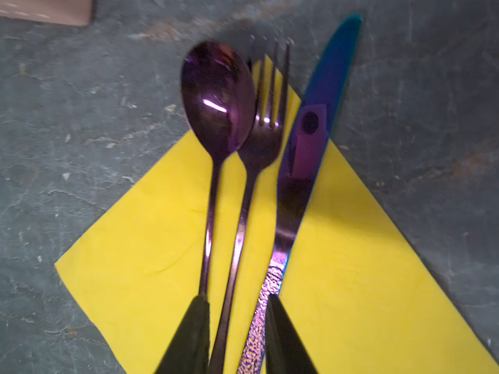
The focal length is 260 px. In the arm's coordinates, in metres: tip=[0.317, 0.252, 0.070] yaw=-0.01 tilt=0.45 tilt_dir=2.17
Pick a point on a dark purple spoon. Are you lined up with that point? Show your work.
Dark purple spoon: pixel (218, 97)
Where the gripper would land: (260, 249)
Offset right in the image ≈ -0.016 m
Offset up in the image ≈ 0.077 m
Image right, in the arm's axes = (cos(yaw), sin(yaw)) = (cos(-0.01), sin(-0.01)) = (1.000, -0.010)
Image up, in the arm's axes = (-sin(yaw), cos(yaw)) = (0.010, 1.000)
Move = offset right · image right + offset up · image up = -0.016 · (1.000, -0.010) + 0.077 · (0.010, 1.000) = (-0.015, 0.077) m
New position = tip + move = (0.317, 0.252) + (-0.015, 0.077) = (0.302, 0.329) m
Distance to move = √((-0.015)² + 0.077²) = 0.078 m
Lined up (within 0.02 m)? 0.078 ≥ 0.02, so no
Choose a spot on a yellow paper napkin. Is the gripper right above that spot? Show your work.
Yellow paper napkin: pixel (398, 353)
Where the gripper would land: (260, 249)
Offset right in the image ≈ 0.073 m
Offset up in the image ≈ -0.046 m
Image right, in the arm's axes = (cos(yaw), sin(yaw)) = (cos(-0.01), sin(-0.01)) = (1.000, -0.010)
Image up, in the arm's axes = (-sin(yaw), cos(yaw)) = (0.010, 1.000)
Move = offset right · image right + offset up · image up = 0.073 · (1.000, -0.010) + (-0.046) · (0.010, 1.000) = (0.073, -0.047) m
New position = tip + move = (0.317, 0.252) + (0.073, -0.047) = (0.390, 0.205) m
Distance to move = √(0.073² + (-0.047)²) = 0.087 m
Lined up (within 0.02 m)? 0.087 ≥ 0.02, so no
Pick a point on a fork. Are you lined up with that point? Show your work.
Fork: pixel (257, 153)
Where the gripper would land: (260, 249)
Offset right in the image ≈ -0.002 m
Offset up in the image ≈ 0.051 m
Image right, in the arm's axes = (cos(yaw), sin(yaw)) = (cos(-0.01), sin(-0.01)) = (1.000, -0.010)
Image up, in the arm's axes = (-sin(yaw), cos(yaw)) = (0.010, 1.000)
Move = offset right · image right + offset up · image up = -0.002 · (1.000, -0.010) + 0.051 · (0.010, 1.000) = (-0.001, 0.051) m
New position = tip + move = (0.317, 0.252) + (-0.001, 0.051) = (0.316, 0.303) m
Distance to move = √((-0.001)² + 0.051²) = 0.051 m
Lined up (within 0.02 m)? 0.051 ≥ 0.02, so no
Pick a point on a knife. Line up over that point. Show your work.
Knife: pixel (299, 165)
Where the gripper would land: (260, 249)
Offset right in the image ≈ 0.021 m
Offset up in the image ≈ 0.046 m
Image right, in the arm's axes = (cos(yaw), sin(yaw)) = (cos(-0.01), sin(-0.01)) = (1.000, -0.010)
Image up, in the arm's axes = (-sin(yaw), cos(yaw)) = (0.010, 1.000)
Move = offset right · image right + offset up · image up = 0.021 · (1.000, -0.010) + 0.046 · (0.010, 1.000) = (0.021, 0.046) m
New position = tip + move = (0.317, 0.252) + (0.021, 0.046) = (0.338, 0.298) m
Distance to move = √(0.021² + 0.046²) = 0.051 m
Already lined up (within 0.02 m)? 0.051 ≥ 0.02, so no
